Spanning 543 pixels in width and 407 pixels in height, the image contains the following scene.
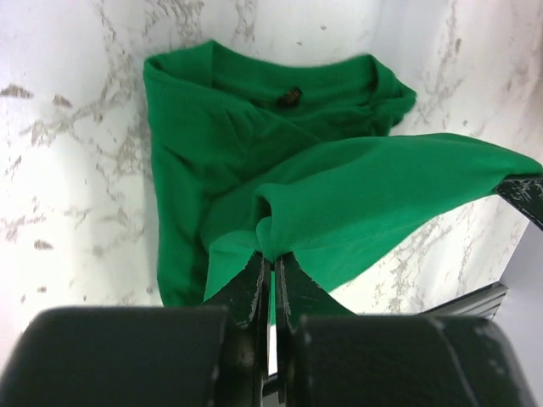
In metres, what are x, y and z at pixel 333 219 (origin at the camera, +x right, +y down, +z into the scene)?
(0.026, 0.006, 0.151)

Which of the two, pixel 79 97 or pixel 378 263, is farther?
pixel 378 263

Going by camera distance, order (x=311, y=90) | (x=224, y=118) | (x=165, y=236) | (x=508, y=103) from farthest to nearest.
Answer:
(x=508, y=103) → (x=311, y=90) → (x=165, y=236) → (x=224, y=118)

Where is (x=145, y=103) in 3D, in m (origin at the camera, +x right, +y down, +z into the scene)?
(-0.079, -0.062, 0.201)

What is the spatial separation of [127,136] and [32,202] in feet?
0.22

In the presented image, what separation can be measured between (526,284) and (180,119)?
2.664 ft

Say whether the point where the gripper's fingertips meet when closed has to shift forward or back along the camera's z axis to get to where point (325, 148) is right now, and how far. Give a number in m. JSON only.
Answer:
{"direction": "forward", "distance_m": 0.074}

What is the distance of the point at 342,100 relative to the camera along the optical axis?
0.879 ft

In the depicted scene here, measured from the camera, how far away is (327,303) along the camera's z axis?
3.10 inches

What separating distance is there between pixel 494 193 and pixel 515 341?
71.1cm

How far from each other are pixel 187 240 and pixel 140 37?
131 mm

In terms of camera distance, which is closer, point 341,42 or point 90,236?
point 90,236

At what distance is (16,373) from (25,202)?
0.661 ft

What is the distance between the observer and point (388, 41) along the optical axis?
0.897 ft

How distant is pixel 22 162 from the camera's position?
0.596 feet

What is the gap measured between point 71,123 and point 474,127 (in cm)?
41.3

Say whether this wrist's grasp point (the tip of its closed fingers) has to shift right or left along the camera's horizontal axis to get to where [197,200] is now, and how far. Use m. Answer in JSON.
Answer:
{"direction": "left", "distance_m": 0.052}

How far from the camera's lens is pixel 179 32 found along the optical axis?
7.63 inches

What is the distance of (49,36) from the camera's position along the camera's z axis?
0.542 ft

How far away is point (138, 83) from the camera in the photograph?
0.638ft

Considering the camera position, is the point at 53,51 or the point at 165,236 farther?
the point at 165,236

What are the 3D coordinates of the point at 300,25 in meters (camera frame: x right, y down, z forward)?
(0.017, -0.125, 0.229)

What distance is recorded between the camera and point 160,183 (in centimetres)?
21.4

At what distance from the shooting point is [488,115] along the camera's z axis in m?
0.40

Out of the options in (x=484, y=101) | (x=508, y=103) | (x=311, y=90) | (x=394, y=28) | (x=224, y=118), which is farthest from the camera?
(x=508, y=103)

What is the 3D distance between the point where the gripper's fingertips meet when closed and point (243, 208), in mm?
82

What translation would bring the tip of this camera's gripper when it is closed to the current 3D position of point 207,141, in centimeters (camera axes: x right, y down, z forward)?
(-4.2, -5.9, 6.3)
